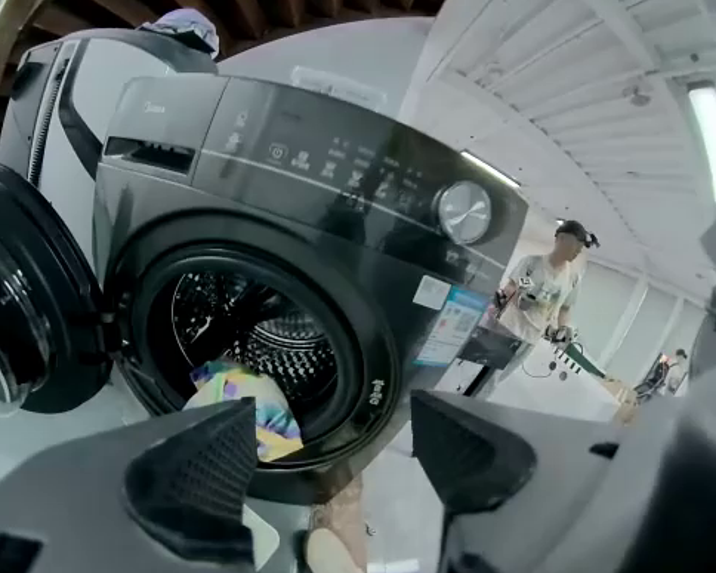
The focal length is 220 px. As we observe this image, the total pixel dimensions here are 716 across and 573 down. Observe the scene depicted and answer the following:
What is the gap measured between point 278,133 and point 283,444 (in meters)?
0.46

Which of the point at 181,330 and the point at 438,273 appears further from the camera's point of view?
the point at 181,330

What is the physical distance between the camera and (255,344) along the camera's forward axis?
706mm

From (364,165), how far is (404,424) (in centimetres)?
38.7

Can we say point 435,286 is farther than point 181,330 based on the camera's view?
No

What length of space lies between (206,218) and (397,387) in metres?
0.33

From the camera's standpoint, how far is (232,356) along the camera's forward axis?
584 millimetres

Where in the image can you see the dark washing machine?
(343, 179)

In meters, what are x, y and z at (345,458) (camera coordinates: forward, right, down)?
(0.366, -0.017, 0.327)

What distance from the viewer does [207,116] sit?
0.564 feet

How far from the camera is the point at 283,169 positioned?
0.20 meters

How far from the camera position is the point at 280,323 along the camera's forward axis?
0.77m

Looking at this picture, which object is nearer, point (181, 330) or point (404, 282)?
point (404, 282)

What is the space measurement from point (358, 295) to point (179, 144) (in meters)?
0.27

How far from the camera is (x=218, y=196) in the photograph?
7.84 inches

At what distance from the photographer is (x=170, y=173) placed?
7.32 inches

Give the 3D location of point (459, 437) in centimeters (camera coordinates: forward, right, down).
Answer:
(6.2, 3.3, 4.8)

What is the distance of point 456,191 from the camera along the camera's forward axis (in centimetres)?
21.1
